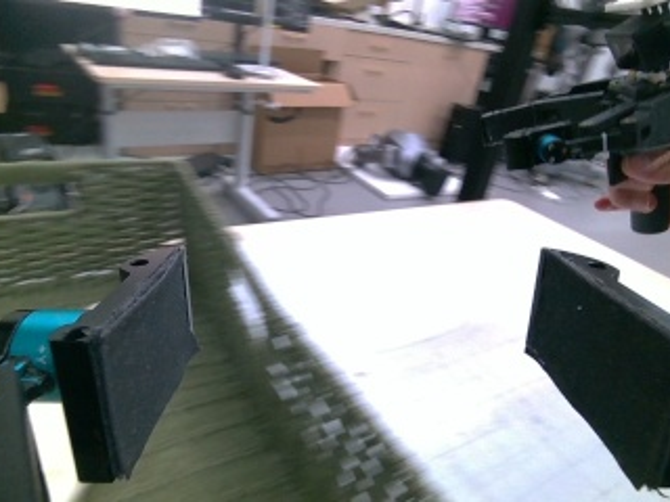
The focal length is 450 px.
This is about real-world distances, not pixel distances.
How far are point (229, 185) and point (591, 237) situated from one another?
2018 millimetres

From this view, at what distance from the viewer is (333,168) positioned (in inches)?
115.84

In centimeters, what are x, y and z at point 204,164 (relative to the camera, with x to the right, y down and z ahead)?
(-70.8, -46.9, 241.4)

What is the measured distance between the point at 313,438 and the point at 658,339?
0.644ft

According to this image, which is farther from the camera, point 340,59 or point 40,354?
point 340,59

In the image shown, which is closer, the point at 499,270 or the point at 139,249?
the point at 139,249

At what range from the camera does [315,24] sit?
2658mm

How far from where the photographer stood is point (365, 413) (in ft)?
0.640

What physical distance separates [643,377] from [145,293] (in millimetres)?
81

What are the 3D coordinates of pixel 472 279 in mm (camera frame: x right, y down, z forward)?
(171, 35, 575)

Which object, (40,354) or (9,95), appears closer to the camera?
(40,354)

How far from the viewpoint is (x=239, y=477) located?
27.7 centimetres

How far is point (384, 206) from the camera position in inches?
99.53

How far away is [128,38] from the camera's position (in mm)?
1876

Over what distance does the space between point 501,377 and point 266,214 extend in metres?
1.633

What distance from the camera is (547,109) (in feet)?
1.181

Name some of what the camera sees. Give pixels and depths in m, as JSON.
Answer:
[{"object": "basket wall", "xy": [30, 220], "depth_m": 0.374}]

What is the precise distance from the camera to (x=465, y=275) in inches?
22.80
